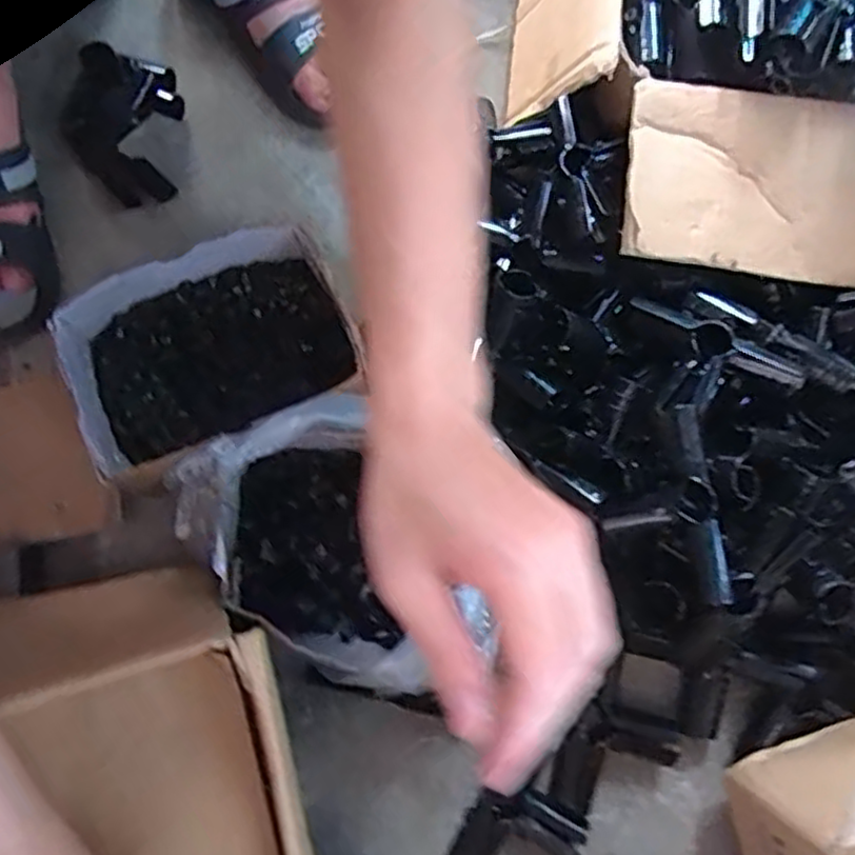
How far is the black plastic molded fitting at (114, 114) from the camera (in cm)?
65.7
